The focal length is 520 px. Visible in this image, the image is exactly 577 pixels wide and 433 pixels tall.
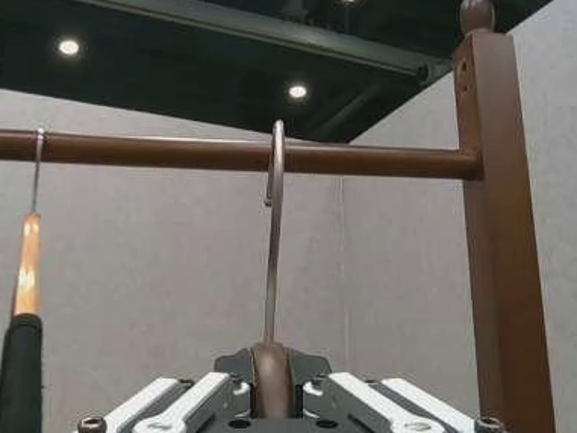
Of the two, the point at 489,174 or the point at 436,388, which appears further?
the point at 436,388

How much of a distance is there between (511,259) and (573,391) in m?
0.96

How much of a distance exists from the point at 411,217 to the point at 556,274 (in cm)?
54.1

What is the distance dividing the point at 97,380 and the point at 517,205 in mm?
1753

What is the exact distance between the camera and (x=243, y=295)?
211.0 centimetres

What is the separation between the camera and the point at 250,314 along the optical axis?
2104mm

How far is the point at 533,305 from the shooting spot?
37.6cm

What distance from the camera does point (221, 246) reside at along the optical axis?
2.11 m

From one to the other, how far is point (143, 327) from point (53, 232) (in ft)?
1.57

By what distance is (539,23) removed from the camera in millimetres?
1231

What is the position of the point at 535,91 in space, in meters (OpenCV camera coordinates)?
(0.580, -0.296, 1.277)

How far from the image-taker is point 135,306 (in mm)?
1929

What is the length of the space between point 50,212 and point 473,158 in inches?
67.66

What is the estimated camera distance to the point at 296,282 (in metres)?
2.13

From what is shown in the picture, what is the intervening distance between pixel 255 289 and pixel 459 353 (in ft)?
2.92

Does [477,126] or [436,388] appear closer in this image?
[477,126]

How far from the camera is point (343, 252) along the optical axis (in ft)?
7.13

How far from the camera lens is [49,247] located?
5.944 ft

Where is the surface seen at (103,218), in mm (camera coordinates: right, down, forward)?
(-690, 7, 1918)

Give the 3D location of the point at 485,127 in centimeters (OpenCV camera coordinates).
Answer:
(15.0, -6.8, 41.3)
